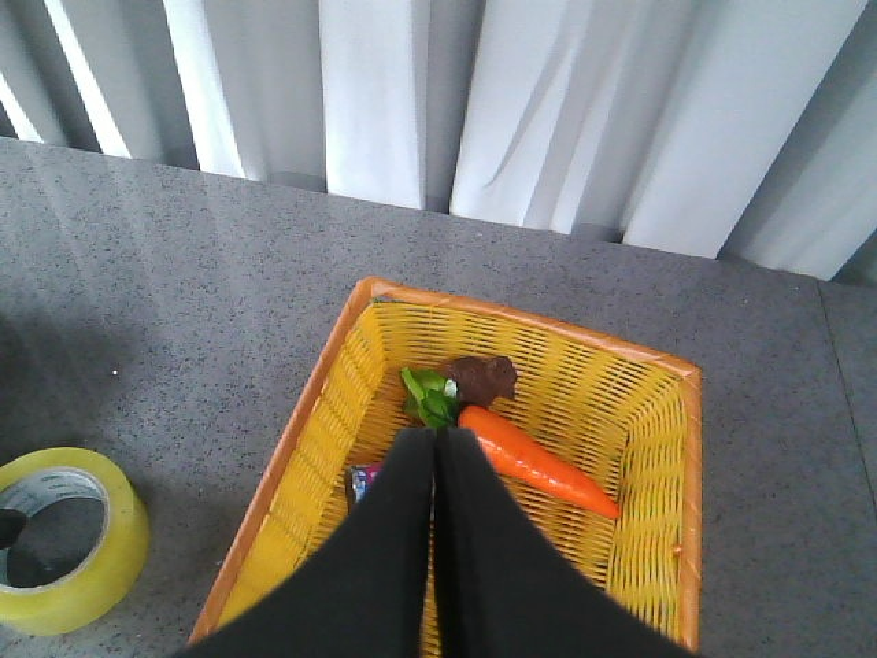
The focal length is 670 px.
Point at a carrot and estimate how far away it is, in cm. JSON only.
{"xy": [513, 451], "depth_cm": 49.8}
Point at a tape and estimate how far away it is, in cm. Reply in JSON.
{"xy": [41, 479], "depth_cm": 46.1}
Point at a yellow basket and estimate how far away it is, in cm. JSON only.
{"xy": [610, 403], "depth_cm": 55.6}
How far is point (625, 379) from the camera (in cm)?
54.3
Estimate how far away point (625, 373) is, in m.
0.541
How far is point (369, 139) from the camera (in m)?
0.646
